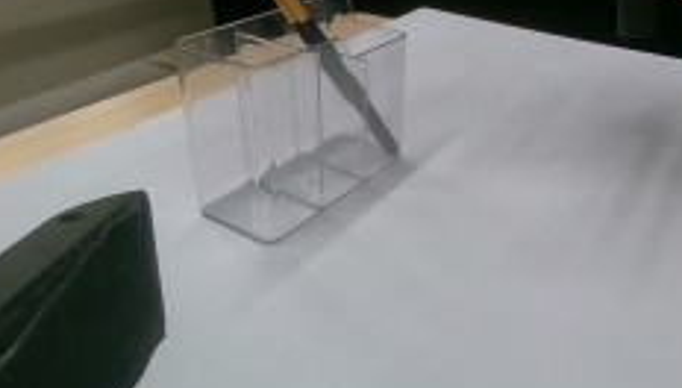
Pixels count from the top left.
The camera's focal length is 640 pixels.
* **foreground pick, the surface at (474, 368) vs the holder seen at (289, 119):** The surface at (474, 368)
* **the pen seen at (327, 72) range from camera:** 32.8 cm
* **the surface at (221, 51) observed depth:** 34.0 cm
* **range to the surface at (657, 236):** 34.0 cm
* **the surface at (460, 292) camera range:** 30.7 cm
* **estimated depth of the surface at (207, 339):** 28.6 cm
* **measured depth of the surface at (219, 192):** 35.0 cm
